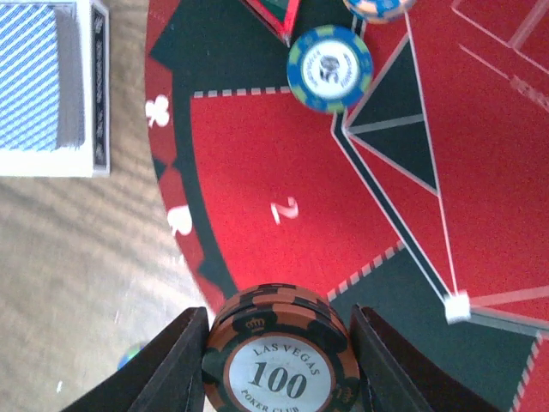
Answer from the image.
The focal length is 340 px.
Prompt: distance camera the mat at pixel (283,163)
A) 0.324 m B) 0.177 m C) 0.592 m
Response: B) 0.177 m

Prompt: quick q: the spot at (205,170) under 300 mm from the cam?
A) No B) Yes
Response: B) Yes

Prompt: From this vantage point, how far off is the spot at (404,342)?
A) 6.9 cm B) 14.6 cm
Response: A) 6.9 cm

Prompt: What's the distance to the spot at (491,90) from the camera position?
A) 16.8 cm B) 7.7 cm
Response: A) 16.8 cm

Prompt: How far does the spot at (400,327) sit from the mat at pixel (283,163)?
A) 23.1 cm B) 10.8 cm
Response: B) 10.8 cm

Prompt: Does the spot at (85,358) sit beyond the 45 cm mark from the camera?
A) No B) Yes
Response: A) No

